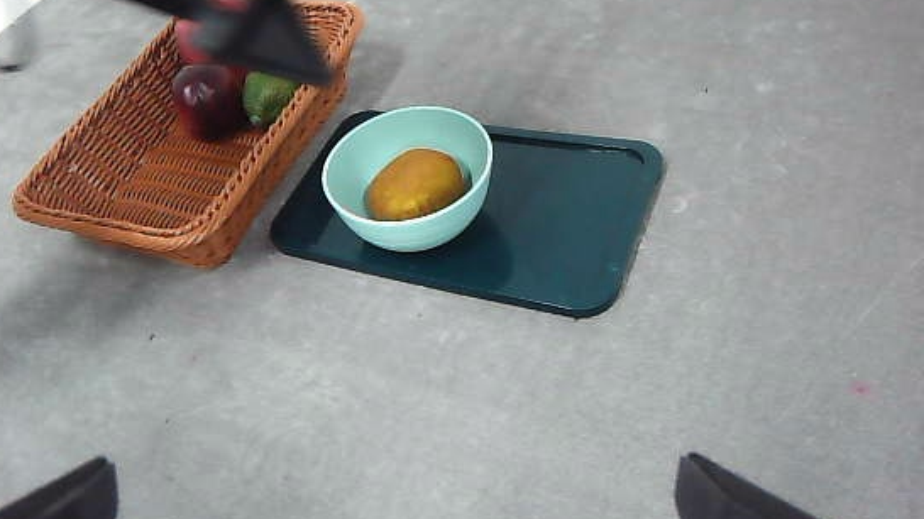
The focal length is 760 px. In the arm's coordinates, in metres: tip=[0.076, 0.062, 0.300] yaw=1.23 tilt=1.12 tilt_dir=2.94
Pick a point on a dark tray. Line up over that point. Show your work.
Dark tray: at (569, 222)
Spot straight below the gripper: below the picture
Error right in the picture ≈ 0.050 m
Error up in the picture ≈ 0.339 m
Picture right, in the arm's axes = (cos(yaw), sin(yaw)) = (cos(1.23), sin(1.23)) = (0.334, 0.942)
Picture up, in the arm's axes = (-sin(yaw), cos(yaw)) = (-0.942, 0.334)
Move = error right * picture right + error up * picture up = 0.050 * (0.334, 0.942) + 0.339 * (-0.942, 0.334) = (-0.303, 0.160) m
Goal = tip + move = (0.076, 0.062) + (-0.303, 0.160) = (-0.227, 0.222) m
Distance to move = sqrt((-0.303)^2 + 0.160^2) = 0.343 m
Lined up already (within 0.02 m)? 0.343 >= 0.02, so no
